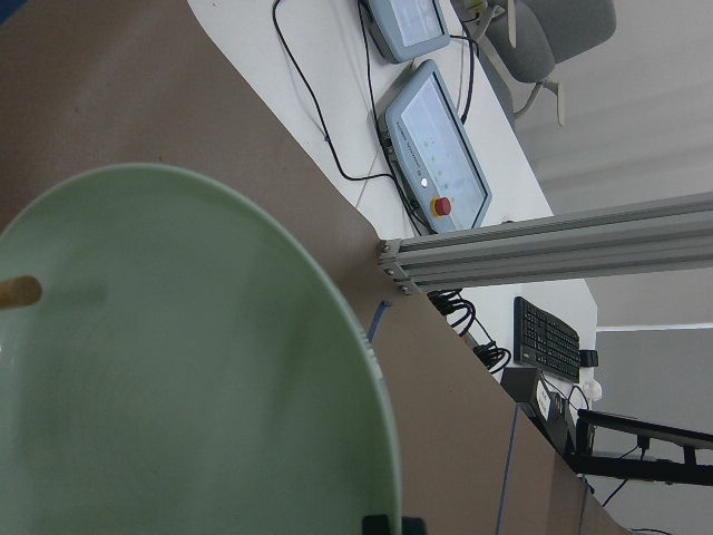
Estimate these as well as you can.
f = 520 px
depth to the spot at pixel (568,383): 141.5 cm
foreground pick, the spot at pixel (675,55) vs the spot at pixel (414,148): the spot at pixel (414,148)
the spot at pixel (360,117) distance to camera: 75.4 cm
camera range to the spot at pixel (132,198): 18.3 cm
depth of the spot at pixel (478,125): 108.7 cm
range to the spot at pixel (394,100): 78.5 cm
